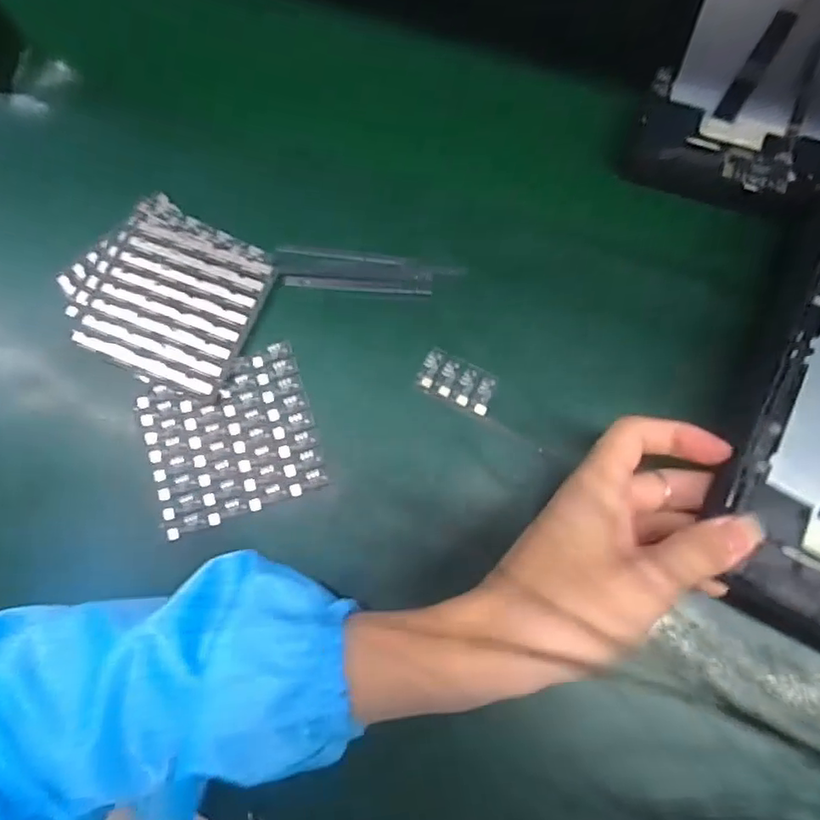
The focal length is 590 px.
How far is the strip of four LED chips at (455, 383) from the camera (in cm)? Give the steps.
Endpoints: (421, 365), (492, 398)
Real span: about 4.7 cm
Span in pixels = sqrt((492 - 421)^2 + (398 - 365)^2) = 78 px
Distance = focal length * real span / span in pixels = 590 * 4.7 / 78 = 35.6 cm
